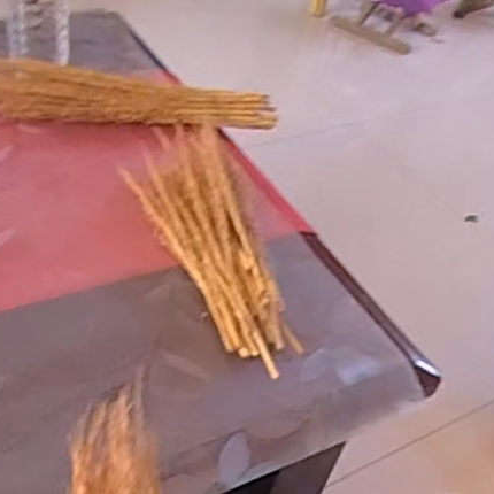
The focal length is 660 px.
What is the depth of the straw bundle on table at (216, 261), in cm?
56.1
